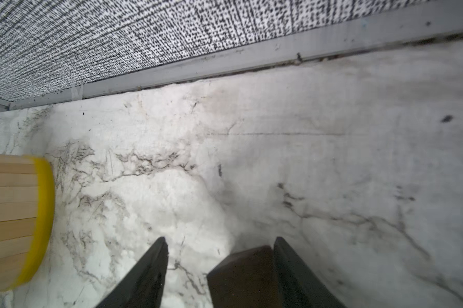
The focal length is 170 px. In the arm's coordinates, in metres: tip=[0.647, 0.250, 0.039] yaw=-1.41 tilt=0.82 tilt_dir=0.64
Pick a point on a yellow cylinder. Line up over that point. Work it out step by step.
Yellow cylinder: pixel (16, 181)
Going straight down, the gripper lands at: (232, 240)
Gap right in the picture ≈ -0.257 m
Gap up in the picture ≈ 0.042 m
Picture right, in the arm's axes = (cos(yaw), sin(yaw)) = (cos(-1.41), sin(-1.41)) = (0.160, -0.987)
Picture up, in the arm's axes = (-sin(yaw), cos(yaw)) = (0.987, 0.160)
Move = gap right · picture right + gap up · picture up = -0.257 · (0.160, -0.987) + 0.042 · (0.987, 0.160) = (0.000, 0.260) m
New position = tip + move = (0.647, 0.250) + (0.000, 0.260) = (0.647, 0.510) m
Distance to move = √(0.000² + 0.260²) = 0.260 m
Lined up before the move (within 0.02 m)? 0.260 ≥ 0.02, so no
